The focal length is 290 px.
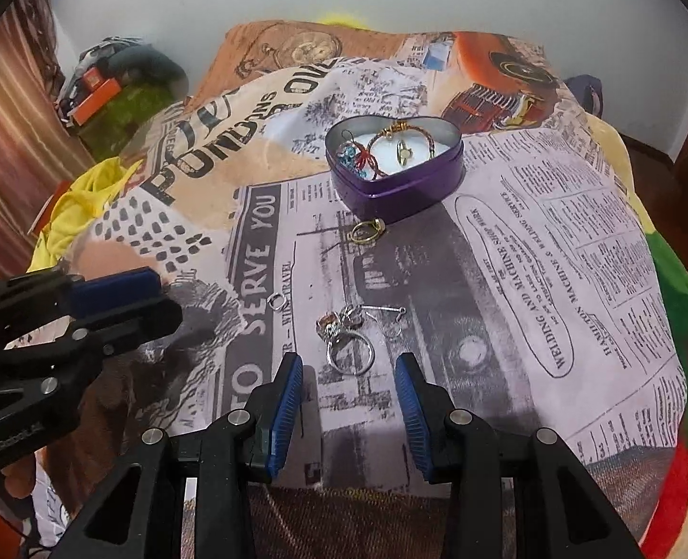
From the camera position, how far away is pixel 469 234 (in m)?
0.16

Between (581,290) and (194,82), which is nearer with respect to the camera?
(581,290)

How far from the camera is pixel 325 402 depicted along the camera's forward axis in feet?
0.38

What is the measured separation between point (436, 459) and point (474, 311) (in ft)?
0.27

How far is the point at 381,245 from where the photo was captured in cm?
16.7

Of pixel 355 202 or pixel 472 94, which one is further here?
pixel 472 94

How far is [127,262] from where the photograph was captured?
15.4cm

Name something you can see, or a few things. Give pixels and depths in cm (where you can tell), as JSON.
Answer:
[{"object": "purple heart tin", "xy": [403, 184], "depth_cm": 16.4}, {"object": "gold ring", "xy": [367, 231]}, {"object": "blanket", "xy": [522, 280], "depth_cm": 13.4}]

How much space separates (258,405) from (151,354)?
0.08 meters

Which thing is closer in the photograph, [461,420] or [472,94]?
[461,420]

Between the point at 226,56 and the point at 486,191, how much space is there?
0.64 m

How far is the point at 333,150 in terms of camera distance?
199mm

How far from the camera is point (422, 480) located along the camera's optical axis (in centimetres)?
8.9

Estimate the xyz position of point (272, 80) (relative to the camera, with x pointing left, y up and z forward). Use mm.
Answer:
(90, 253, 305)

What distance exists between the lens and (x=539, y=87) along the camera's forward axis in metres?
0.34

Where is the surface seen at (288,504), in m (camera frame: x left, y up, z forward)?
(0.021, -0.084, 0.085)

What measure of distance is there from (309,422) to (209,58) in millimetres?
1723

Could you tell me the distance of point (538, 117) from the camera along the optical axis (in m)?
0.24
